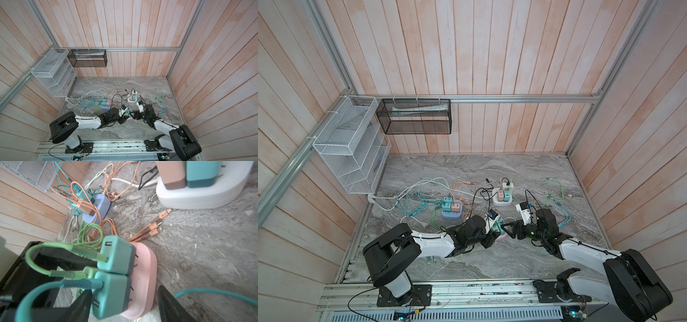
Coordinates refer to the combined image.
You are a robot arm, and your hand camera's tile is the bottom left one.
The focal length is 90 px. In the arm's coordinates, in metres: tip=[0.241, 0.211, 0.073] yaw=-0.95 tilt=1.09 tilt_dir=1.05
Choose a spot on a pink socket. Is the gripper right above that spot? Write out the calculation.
Pink socket: pixel (144, 272)
Spot straight below the gripper: (136, 290)
Offset right in the picture ≈ 0.013 m
Offset up in the picture ≈ 0.019 m
Picture right, in the arm's axes = (cos(yaw), sin(yaw)) = (cos(-0.95), sin(-0.95)) = (0.582, -0.813)
Picture up, in the arm's axes = (-sin(yaw), cos(yaw)) = (0.813, 0.582)
Move = offset right × picture right + offset up × picture up = 0.013 × (0.582, -0.813) + 0.019 × (0.813, 0.582) = (0.023, 0.000) m
New position = tip + move = (0.241, 0.211) + (0.023, 0.000) = (0.264, 0.211) m
Distance to move = √(0.023² + 0.000²) = 0.023 m
Lined up (within 0.02 m)? 0.023 ≥ 0.02, so no
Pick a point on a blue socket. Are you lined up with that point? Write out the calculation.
Blue socket: pixel (100, 204)
Spot straight below the gripper: (136, 290)
Offset right in the picture ≈ -0.101 m
Offset up in the picture ≈ 0.209 m
Picture right, in the arm's axes = (cos(yaw), sin(yaw)) = (cos(-0.95), sin(-0.95)) = (0.582, -0.813)
Picture up, in the arm's axes = (-sin(yaw), cos(yaw)) = (0.813, 0.582)
Move = offset right × picture right + offset up × picture up = -0.101 × (0.582, -0.813) + 0.209 × (0.813, 0.582) = (0.111, 0.204) m
New position = tip + move = (0.241, 0.211) + (0.111, 0.204) = (0.352, 0.415) m
Distance to move = √(0.111² + 0.204²) = 0.232 m
Lined up (within 0.02 m)? 0.232 ≥ 0.02, so no
